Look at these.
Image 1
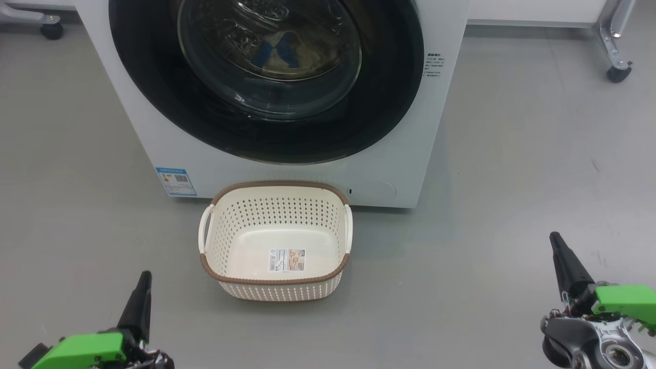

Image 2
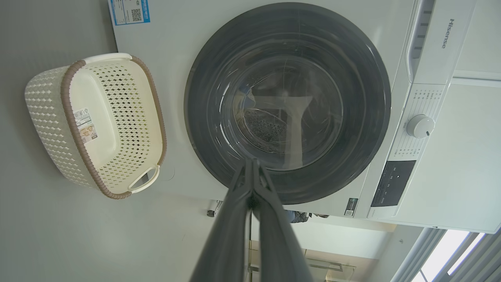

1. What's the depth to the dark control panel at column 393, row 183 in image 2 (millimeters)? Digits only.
464
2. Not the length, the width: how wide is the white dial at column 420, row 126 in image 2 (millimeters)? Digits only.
52
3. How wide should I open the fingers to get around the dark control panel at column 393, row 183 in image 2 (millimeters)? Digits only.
66
